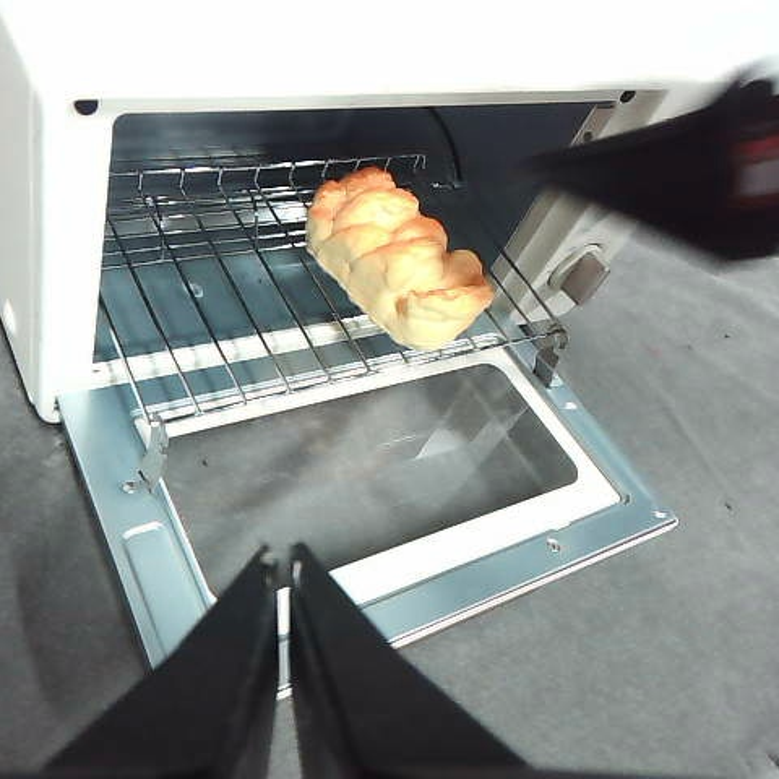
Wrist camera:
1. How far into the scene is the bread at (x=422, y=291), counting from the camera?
35.6 centimeters.
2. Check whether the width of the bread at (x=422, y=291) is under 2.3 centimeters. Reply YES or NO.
NO.
